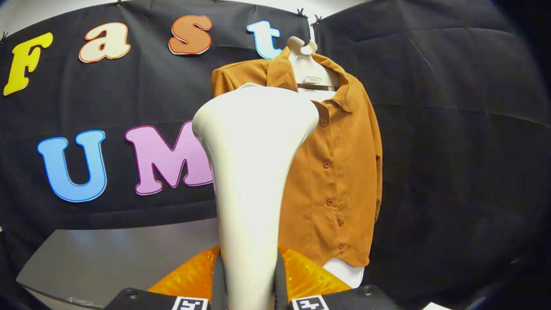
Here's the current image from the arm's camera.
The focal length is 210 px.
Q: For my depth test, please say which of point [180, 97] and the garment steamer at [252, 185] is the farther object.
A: point [180, 97]
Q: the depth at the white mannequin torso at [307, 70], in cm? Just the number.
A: 46.3
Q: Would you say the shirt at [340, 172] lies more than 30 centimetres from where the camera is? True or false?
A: true
